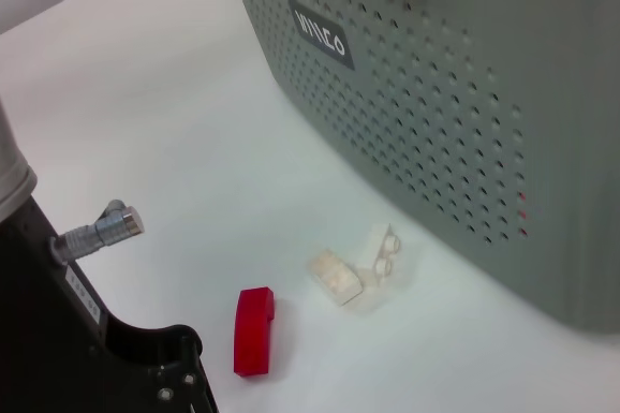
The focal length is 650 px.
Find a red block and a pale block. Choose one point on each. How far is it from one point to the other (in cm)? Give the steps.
Red block: pixel (253, 332), depth ≈ 31.9 cm
Pale block: pixel (336, 277), depth ≈ 33.7 cm
Difference across the image ≈ 4.9 cm
Depth difference = 33.7 - 31.9 = 1.8 cm
Total distance = √(difference across the image² + depth difference²) = √(4.9² + 1.8²) = 5.2 cm
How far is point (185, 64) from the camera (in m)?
0.525
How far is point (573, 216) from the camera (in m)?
0.221
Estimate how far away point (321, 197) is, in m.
0.387
